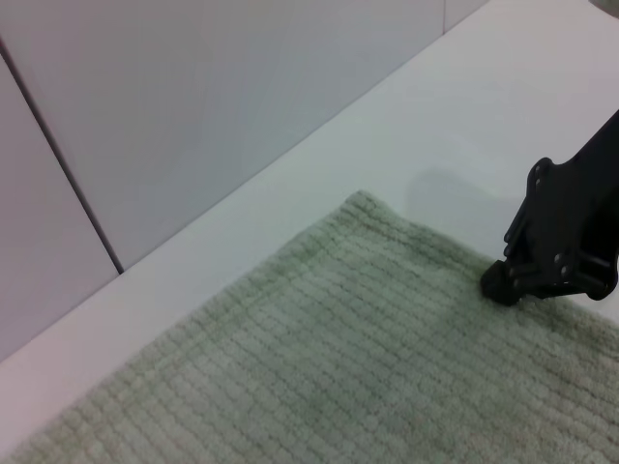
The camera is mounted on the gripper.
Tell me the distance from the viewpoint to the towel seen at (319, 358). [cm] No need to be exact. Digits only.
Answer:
33
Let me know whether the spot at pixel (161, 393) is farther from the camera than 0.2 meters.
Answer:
yes
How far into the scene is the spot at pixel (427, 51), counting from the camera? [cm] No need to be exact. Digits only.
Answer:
56
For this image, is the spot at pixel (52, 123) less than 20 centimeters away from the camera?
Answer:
no
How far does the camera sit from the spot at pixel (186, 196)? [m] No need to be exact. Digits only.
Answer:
0.42
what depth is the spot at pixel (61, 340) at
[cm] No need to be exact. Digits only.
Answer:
37
